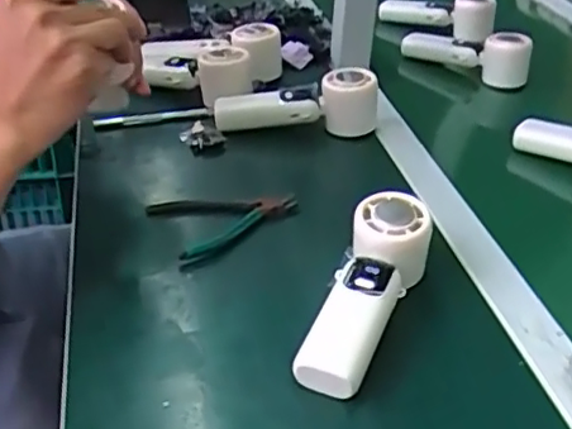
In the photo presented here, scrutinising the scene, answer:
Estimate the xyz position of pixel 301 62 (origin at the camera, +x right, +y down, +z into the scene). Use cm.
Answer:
(1.9, -18.0, 85.0)

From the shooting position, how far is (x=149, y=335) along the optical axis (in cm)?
48.5

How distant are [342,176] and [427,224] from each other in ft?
0.739

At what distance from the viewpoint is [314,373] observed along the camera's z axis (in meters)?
0.437

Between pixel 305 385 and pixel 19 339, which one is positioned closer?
pixel 305 385

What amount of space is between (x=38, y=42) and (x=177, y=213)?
7.02 inches

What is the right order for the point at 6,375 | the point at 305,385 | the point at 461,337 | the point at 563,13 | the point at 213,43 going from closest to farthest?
the point at 305,385, the point at 461,337, the point at 6,375, the point at 213,43, the point at 563,13

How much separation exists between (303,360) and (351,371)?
0.099 ft

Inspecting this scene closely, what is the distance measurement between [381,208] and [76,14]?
24.8 centimetres

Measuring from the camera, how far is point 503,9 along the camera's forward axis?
52.24 inches

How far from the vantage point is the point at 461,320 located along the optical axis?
50.9 centimetres

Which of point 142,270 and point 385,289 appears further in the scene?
point 142,270

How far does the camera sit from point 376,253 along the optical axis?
506 millimetres

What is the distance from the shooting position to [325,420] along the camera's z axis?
440mm

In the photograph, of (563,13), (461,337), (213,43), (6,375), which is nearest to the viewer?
(461,337)

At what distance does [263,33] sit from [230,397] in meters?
0.468

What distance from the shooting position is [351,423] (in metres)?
0.443

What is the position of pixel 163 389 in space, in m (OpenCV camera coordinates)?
(-0.076, 0.108, 0.450)

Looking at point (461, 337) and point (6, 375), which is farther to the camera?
point (6, 375)

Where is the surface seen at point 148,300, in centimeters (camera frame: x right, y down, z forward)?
(-9.8, 6.1, 51.8)

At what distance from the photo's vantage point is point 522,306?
1.710 ft

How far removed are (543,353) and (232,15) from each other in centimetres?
59.5

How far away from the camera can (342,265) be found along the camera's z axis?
502mm
